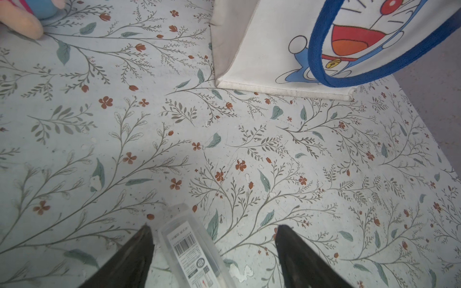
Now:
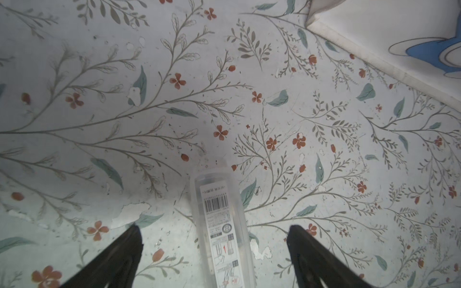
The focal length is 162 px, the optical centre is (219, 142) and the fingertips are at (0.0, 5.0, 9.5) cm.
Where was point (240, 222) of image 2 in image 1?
[211, 252]
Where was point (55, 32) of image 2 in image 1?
[18, 159]
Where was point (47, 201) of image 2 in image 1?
out of view
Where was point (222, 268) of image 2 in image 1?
out of view
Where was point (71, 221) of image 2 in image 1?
out of view
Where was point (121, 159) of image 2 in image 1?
[92, 241]
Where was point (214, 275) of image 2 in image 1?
out of view
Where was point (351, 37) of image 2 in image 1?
[249, 82]
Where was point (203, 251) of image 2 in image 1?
out of view
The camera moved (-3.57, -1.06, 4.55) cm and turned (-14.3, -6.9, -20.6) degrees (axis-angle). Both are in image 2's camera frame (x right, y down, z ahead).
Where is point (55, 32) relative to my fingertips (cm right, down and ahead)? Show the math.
Match in image 1: (18, 159)
Lens distortion: small, but non-square pixels can throw off triangulation
Depth: about 13.7 cm
Right of the camera: about -13.9 cm
Down from the camera: about -8.8 cm
Offset = (right, down, depth) - fingertips = (-13.9, -8.8, 13.7) - (0.0, 5.0, 9.5) = (-13.9, -13.8, 4.2) cm
Would closing now pinch that exact spot? no
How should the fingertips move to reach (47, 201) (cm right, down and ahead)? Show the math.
Match in image 1: out of view, so can't triangulate
Depth: about 12.9 cm
Right of the camera: about -13.7 cm
Down from the camera: about 4.5 cm
Offset = (right, down, depth) - fingertips = (-13.7, 4.5, 12.9) - (0.0, 5.0, 9.5) = (-13.7, -0.5, 3.4) cm
Would closing now pinch that exact spot? no
